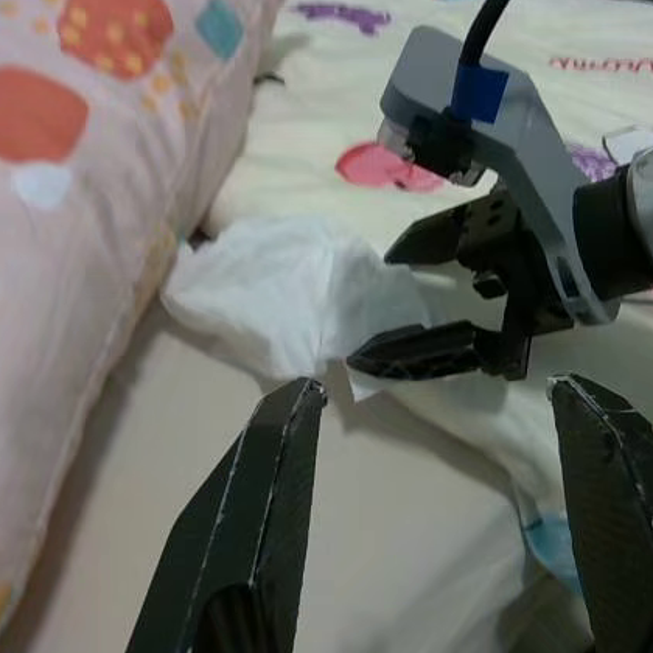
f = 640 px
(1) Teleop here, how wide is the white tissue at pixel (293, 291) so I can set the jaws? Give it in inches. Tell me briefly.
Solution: 4.0 inches or so.
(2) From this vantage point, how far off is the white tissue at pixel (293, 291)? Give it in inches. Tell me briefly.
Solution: Somewhere near 12.9 inches.
